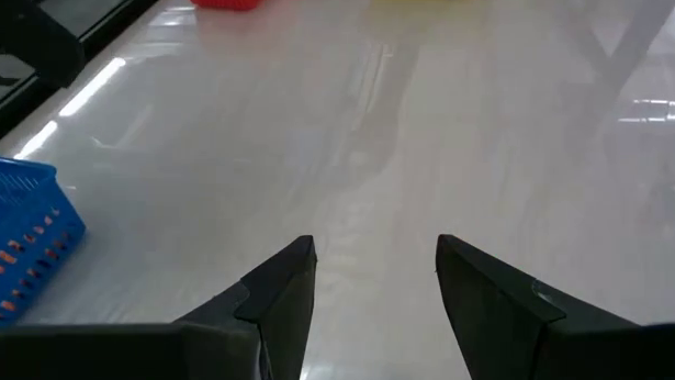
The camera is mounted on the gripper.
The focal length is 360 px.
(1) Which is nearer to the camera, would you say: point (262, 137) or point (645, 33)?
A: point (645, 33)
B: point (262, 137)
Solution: B
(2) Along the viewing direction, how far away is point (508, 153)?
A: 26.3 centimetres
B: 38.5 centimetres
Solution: A
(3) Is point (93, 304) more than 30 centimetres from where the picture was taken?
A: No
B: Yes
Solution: A
